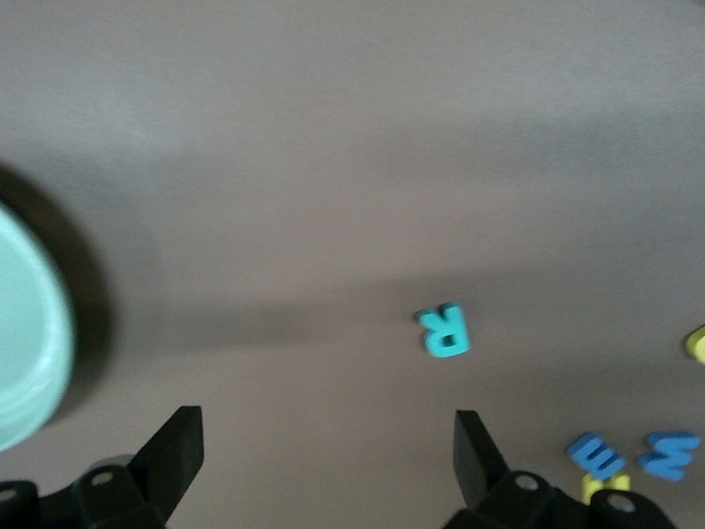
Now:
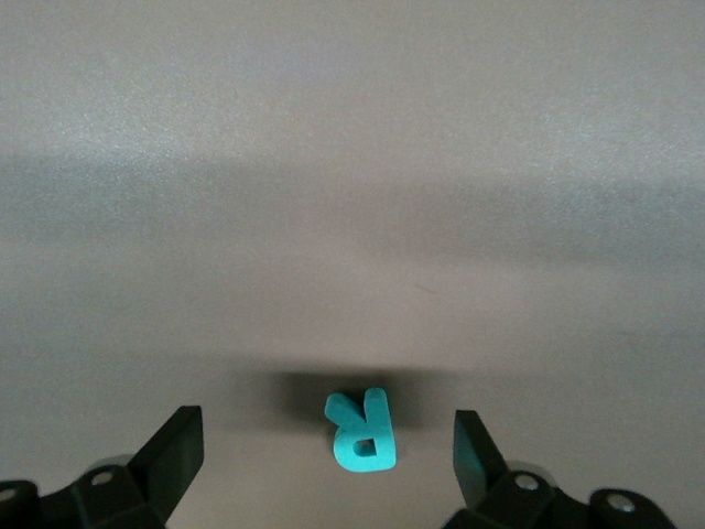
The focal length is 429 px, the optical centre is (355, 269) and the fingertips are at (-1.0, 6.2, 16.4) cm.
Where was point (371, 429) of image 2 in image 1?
[450, 327]
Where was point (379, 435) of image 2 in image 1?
[456, 331]
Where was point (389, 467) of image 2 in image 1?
[464, 351]
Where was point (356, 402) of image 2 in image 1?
[437, 312]
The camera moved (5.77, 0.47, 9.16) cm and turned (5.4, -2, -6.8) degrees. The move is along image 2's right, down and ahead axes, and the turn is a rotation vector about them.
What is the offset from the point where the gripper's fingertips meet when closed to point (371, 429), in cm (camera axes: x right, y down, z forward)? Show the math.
Same point in image 1: (450, 327)
Lens distortion: small
With the camera's turn undone = (450, 327) rotated by (-5.4, 2, 6.8) degrees = (458, 382)
Shift in x = 458 − 371 = 87 px
Pixels from centre = 458 − 355 = 103 px
Depth = (focal length × move right − pixels from centre × move ahead) / shift = (429 × 5.77 − 103 × 9.16) / 87 = (2475.33 − 943.48) / 87 = 1531.85 / 87 = 17.6 cm
Right of the camera = (x − centre x) × depth / focal length = (371 − 355) × 17.6 / 429 = 0.7 cm
Down from the camera = (y − centre y) × depth / focal length = (429 − 269) × 17.6 / 429 = 6.6 cm
From the fingertips = (right, down, depth) − fingertips = (0.7, 6.6, 17.6) − (-1.0, 6.2, 16.4) = (1.7, 0.4, 1.2) cm
Between the fingers? maybe
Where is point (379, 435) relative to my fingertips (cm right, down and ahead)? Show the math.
Same point in image 1: (456, 331)
Lens distortion: small
With the camera's turn undone = (456, 331) rotated by (-5.4, 2, 6.8) degrees = (463, 386)
Shift in x = 463 − 379 = 84 px
Pixels from centre = 463 − 355 = 108 px
Depth = (focal length × move right − pixels from centre × move ahead) / shift = (429 × 5.77 − 108 × 9.16) / 84 = (2475.33 − 989.28) / 84 = 1486.05 / 84 = 17.7 cm
Right of the camera = (x − centre x) × depth / focal length = (379 − 355) × 17.7 / 429 = 1.0 cm
Down from the camera = (y − centre y) × depth / focal length = (435 − 269) × 17.7 / 429 = 6.8 cm
From the fingertips = (right, down, depth) − fingertips = (1.0, 6.8, 17.7) − (-1.0, 6.2, 16.4) = (2.0, 0.6, 1.3) cm
Between the fingers? maybe
